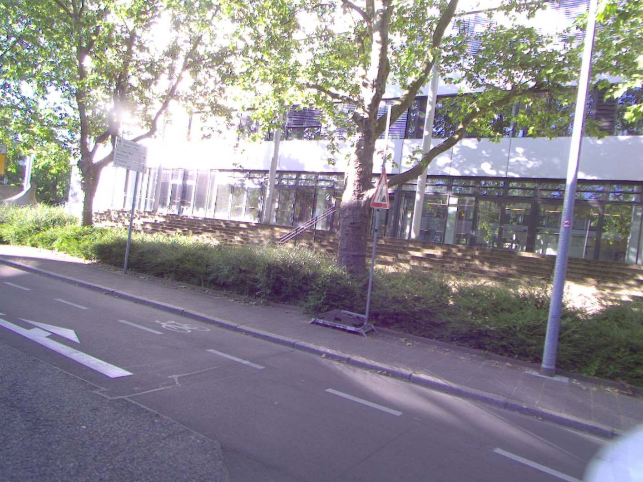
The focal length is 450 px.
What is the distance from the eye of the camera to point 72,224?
54.6ft

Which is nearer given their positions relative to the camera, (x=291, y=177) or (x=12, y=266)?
(x=12, y=266)

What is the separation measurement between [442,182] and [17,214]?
2091 centimetres

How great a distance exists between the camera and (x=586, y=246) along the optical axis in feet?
60.1

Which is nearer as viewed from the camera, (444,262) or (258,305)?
(258,305)

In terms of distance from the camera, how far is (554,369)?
6876 mm

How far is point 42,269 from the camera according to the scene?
11.7 m

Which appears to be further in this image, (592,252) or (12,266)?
(592,252)

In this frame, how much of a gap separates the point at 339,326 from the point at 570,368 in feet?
12.4

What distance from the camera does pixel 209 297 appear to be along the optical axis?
1048 cm

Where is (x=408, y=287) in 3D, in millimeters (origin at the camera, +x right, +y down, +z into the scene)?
(1750, 907, 9062)

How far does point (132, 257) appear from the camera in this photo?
40.9 feet

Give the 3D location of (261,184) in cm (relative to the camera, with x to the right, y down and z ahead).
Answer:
(-362, -330, 2709)

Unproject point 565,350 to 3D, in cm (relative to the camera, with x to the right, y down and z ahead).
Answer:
(389, 169, 720)

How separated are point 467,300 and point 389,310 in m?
1.58

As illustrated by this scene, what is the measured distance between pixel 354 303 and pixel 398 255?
25.5ft

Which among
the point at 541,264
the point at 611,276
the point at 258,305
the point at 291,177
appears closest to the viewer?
the point at 258,305

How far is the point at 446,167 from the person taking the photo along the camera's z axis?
2122 centimetres

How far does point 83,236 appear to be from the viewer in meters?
14.5

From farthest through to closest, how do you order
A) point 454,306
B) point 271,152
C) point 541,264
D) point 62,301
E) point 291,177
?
point 291,177
point 271,152
point 541,264
point 454,306
point 62,301

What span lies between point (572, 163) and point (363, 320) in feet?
14.1

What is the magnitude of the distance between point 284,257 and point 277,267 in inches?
15.5

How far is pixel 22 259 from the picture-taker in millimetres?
13005
